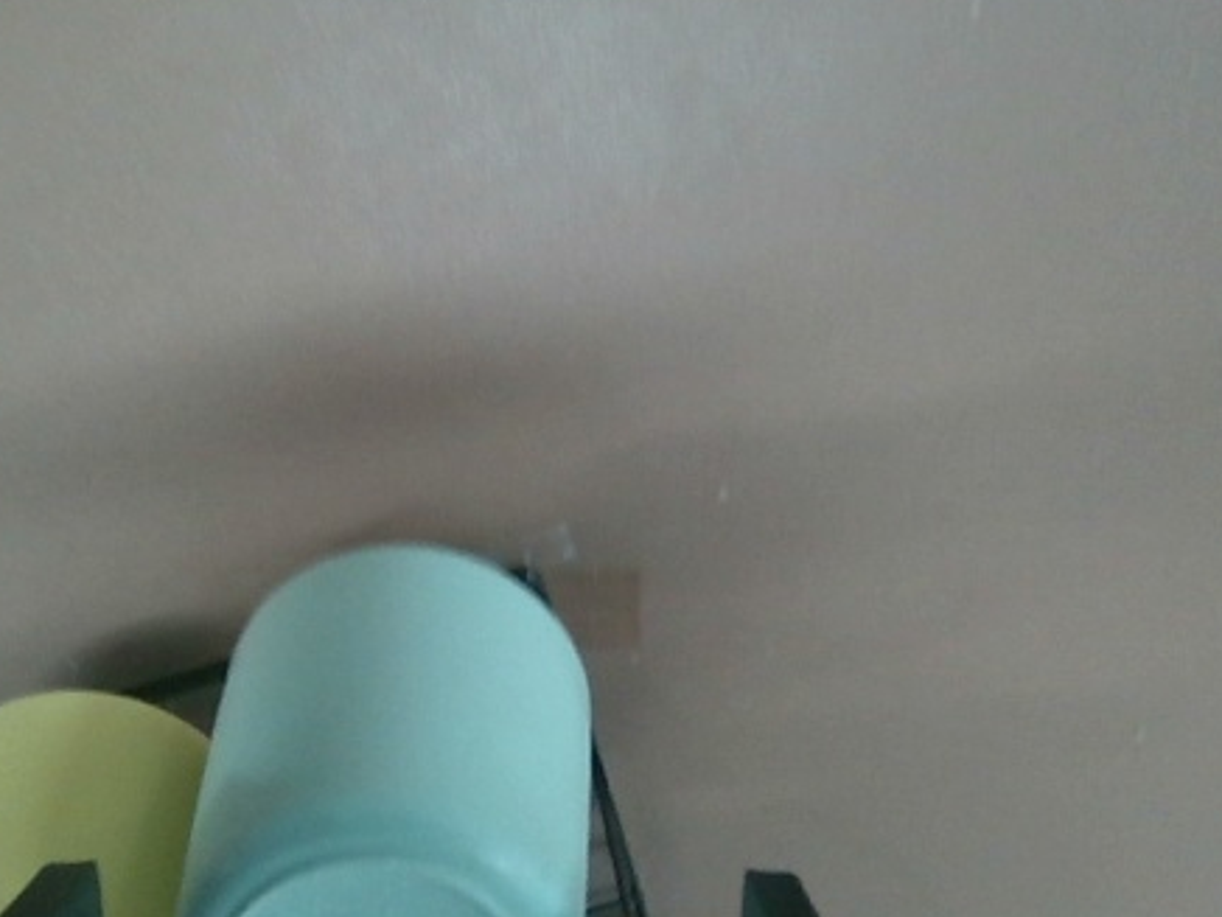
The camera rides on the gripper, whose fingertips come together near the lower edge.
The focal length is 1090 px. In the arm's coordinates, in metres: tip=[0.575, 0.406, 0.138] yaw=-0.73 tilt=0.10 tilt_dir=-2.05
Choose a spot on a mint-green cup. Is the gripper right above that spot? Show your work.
Mint-green cup: pixel (390, 873)
Going straight down, the gripper lands at: (431, 895)
Offset right in the image: about -0.006 m
Offset up in the image: about 0.008 m
Image right, in the arm's axes = (cos(yaw), sin(yaw)) = (cos(-0.73), sin(-0.73)) = (0.745, -0.667)
Image up, in the arm's axes = (-sin(yaw), cos(yaw)) = (0.667, 0.745)
Move = offset right * image right + offset up * image up = -0.006 * (0.745, -0.667) + 0.008 * (0.667, 0.745) = (0.001, 0.010) m
Target = tip + move = (0.575, 0.406) + (0.001, 0.010) = (0.576, 0.416) m
Distance to move = sqrt(0.001^2 + 0.010^2) = 0.010 m
Lined up (within 0.02 m)? 0.010 < 0.02, so yes
